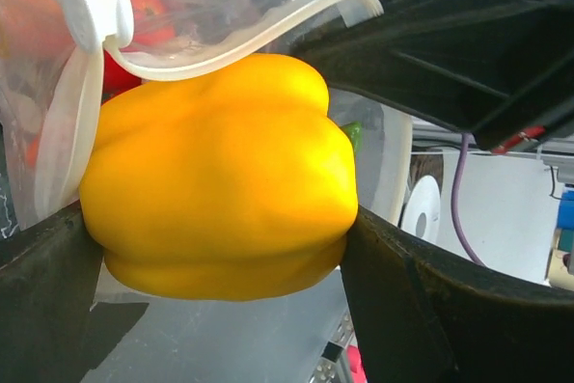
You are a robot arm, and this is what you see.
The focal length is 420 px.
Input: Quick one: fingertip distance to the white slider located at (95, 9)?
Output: 7.9 centimeters
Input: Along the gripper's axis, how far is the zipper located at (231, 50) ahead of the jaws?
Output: 1.7 centimeters
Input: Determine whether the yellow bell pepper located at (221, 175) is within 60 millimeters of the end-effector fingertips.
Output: yes
